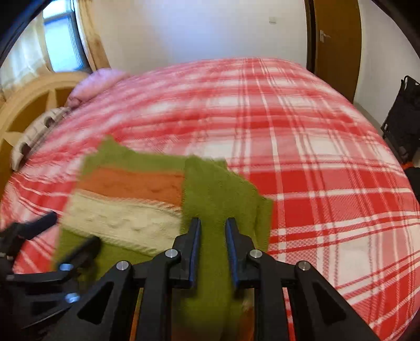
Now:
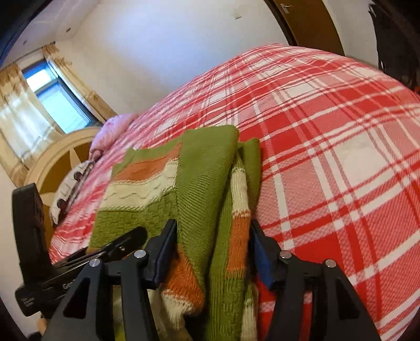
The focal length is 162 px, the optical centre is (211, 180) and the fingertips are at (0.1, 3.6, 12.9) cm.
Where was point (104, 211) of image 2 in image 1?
[65, 230]
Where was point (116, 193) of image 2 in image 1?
[81, 211]
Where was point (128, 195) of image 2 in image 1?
[96, 217]
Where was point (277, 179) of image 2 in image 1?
[281, 258]
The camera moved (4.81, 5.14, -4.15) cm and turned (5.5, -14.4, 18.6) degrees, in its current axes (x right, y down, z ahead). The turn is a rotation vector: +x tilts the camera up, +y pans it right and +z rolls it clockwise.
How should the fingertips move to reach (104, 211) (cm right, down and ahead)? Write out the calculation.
In image 1: (65, 230)
Lens distortion: too large to triangulate
Depth by eye ≈ 16.7 cm
Right of the camera ≈ -13.4 cm
Down from the camera ≈ 3.8 cm
From the fingertips = (right, down, depth) − fingertips = (-13.4, 3.8, 16.7) − (0.1, 3.6, 12.9) = (-13.5, 0.2, 3.8) cm
Between the fingers? no
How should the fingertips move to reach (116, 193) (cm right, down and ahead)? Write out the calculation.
In image 1: (81, 211)
Lens distortion: too large to triangulate
Depth by eye ≈ 18.0 cm
Right of the camera ≈ -12.0 cm
Down from the camera ≈ 1.7 cm
From the fingertips = (right, down, depth) − fingertips = (-12.0, 1.7, 18.0) − (0.1, 3.6, 12.9) = (-12.1, -1.9, 5.1) cm
Between the fingers? no
